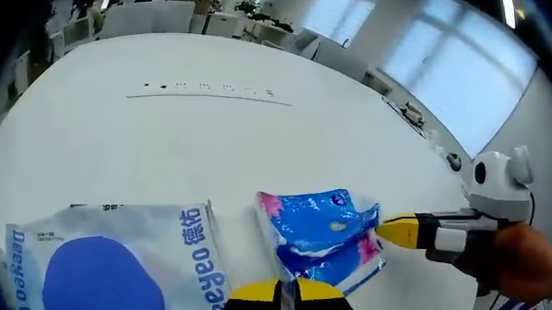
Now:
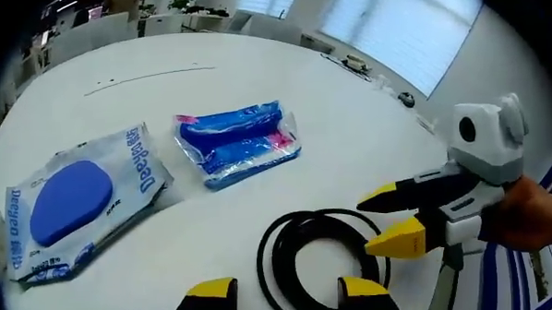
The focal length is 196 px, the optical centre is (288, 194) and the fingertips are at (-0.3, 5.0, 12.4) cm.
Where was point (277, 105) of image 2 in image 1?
[375, 209]
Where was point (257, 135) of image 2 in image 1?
[349, 244]
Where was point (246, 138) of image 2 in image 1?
[339, 251]
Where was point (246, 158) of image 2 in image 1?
[339, 279]
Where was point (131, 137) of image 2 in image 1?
[189, 224]
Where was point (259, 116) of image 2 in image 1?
[358, 224]
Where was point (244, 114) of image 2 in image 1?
[334, 205]
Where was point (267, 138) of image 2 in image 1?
[357, 248]
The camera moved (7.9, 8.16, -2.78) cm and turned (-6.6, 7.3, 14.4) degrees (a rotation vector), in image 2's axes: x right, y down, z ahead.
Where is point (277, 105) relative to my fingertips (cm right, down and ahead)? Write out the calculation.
In image 1: (375, 209)
Lens distortion: too large to triangulate
Estimated depth ≈ 21.9 cm
Right of the camera ≈ -1.3 cm
Down from the camera ≈ -10.8 cm
Offset = (right, down, depth) - fingertips = (-1.3, -10.8, 21.9) - (-0.3, 5.0, 12.4) = (-1.0, -15.8, 9.5) cm
If I closed now, would that point be between the fingertips? no
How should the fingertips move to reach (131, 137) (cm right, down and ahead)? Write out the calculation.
In image 1: (189, 224)
Lens distortion: too large to triangulate
Estimated depth ≈ 14.2 cm
Right of the camera ≈ -15.6 cm
Down from the camera ≈ -5.7 cm
Offset = (right, down, depth) - fingertips = (-15.6, -5.7, 14.2) - (-0.3, 5.0, 12.4) = (-15.3, -10.7, 1.8) cm
If I closed now, would that point be between the fingertips? no
